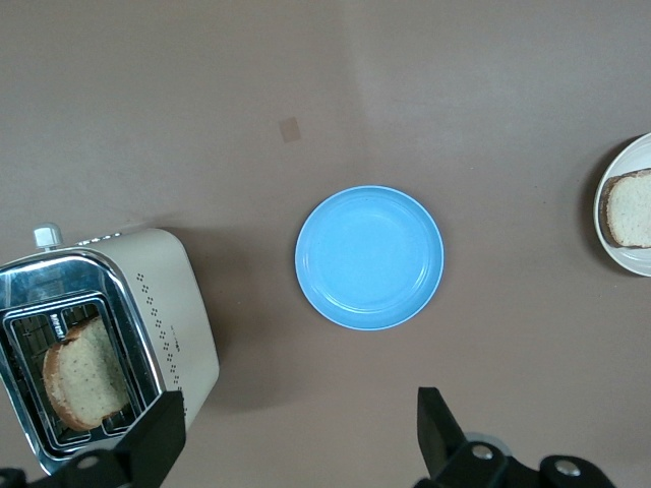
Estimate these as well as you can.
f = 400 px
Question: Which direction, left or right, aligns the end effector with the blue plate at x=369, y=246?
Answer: right

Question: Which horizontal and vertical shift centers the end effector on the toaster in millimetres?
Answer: 187 millimetres left, 11 millimetres up

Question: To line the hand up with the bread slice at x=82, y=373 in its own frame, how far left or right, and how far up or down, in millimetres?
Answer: 223 millimetres left, 74 millimetres down

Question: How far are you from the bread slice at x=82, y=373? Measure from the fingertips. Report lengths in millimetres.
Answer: around 308 millimetres

